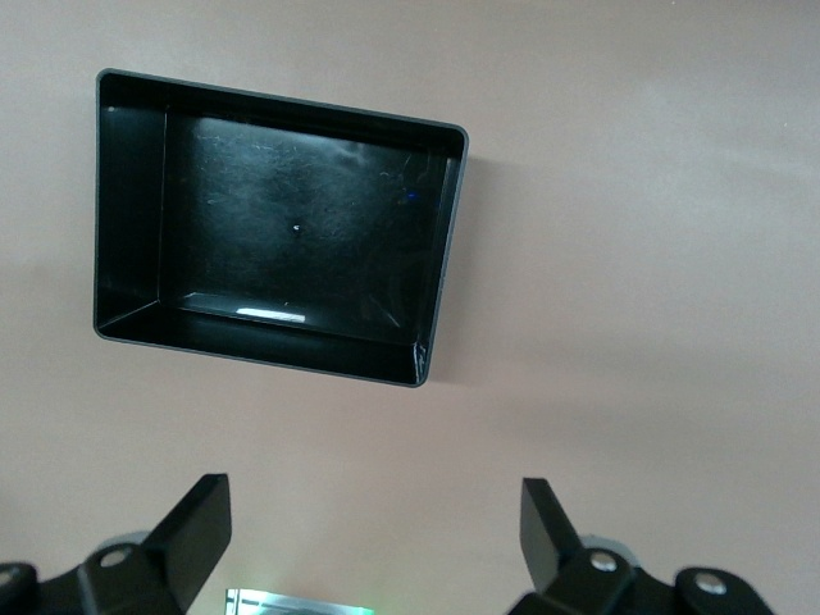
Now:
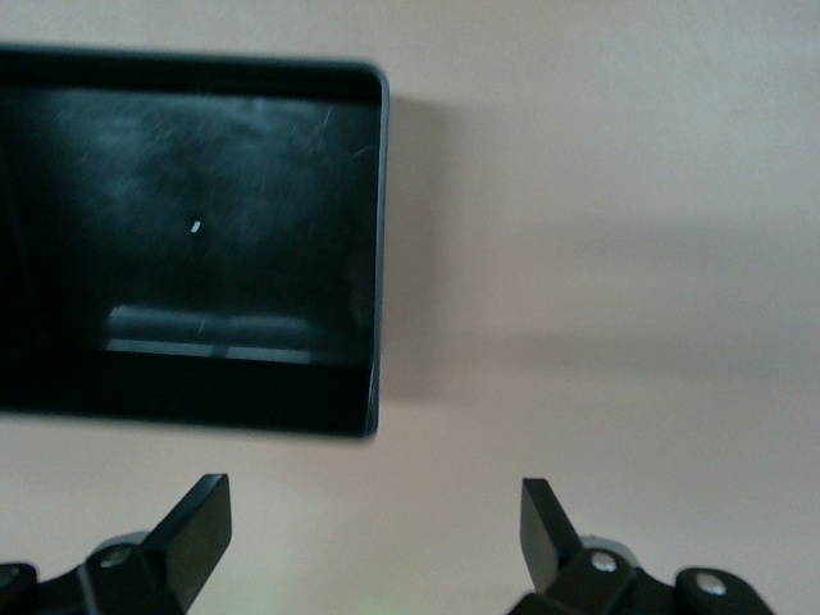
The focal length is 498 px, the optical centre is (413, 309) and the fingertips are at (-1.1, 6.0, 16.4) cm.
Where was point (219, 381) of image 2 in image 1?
[295, 340]
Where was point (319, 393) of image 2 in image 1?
[378, 356]
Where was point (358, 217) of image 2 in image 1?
[418, 232]
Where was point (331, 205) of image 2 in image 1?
[399, 222]
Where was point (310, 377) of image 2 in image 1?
[366, 345]
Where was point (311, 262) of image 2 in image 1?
[379, 262]
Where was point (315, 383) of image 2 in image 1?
[373, 351]
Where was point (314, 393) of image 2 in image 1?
[374, 355]
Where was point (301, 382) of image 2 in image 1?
[359, 347]
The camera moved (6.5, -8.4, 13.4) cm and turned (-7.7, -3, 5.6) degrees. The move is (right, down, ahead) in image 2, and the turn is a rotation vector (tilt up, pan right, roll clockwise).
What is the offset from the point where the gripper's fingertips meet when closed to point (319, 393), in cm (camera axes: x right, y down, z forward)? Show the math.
In image 1: (378, 356)
Lens distortion: small
Corrected for the turn = (378, 356) rotated by (7.7, 3, -5.6) degrees = (406, 291)
Disparity in y = 291 - 393 = -102 px
Pixels from centre = 291 - 309 = -18 px
Depth = (focal length · move down - pixels from centre · move ahead) / disparity = (498 · (-8.4) - (-18) · 13.4) / (-102) = (-4183.2 - (-241.2)) / (-102) = -3942 / (-102) = 38.6 cm
Right of the camera = (x - centre x) · depth / focal length = (319 - 413) · 38.6 / 498 = -7.3 cm
Down from the camera = (y - centre y) · depth / focal length = (393 - 309) · 38.6 / 498 = 6.5 cm
From the fingertips = (right, down, depth) - fingertips = (-7.3, 6.5, 38.6) - (-1.1, 6.0, 16.4) = (-6.2, 0.5, 22.2) cm
Would closing now pinch that exact spot? no
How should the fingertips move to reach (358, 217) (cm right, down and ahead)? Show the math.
In image 1: (418, 232)
Lens distortion: small
Corrected for the turn = (418, 232) rotated by (7.7, 3, -5.6) degrees = (434, 160)
Disparity in x = 434 - 358 = 76 px
Pixels from centre = 434 - 413 = 21 px
Depth = (focal length · move right - pixels from centre · move ahead) / disparity = (498 · 6.5 - 21 · 13.4) / 76 = (3237 - 281.4) / 76 = 2955.6 / 76 = 38.9 cm
Right of the camera = (x - centre x) · depth / focal length = (358 - 413) · 38.9 / 498 = -4.3 cm
Down from the camera = (y - centre y) · depth / focal length = (217 - 309) · 38.9 / 498 = -7.2 cm
From the fingertips = (right, down, depth) - fingertips = (-4.3, -7.2, 38.9) - (-1.1, 6.0, 16.4) = (-3.2, -13.2, 22.5) cm
Would closing now pinch that exact spot? no
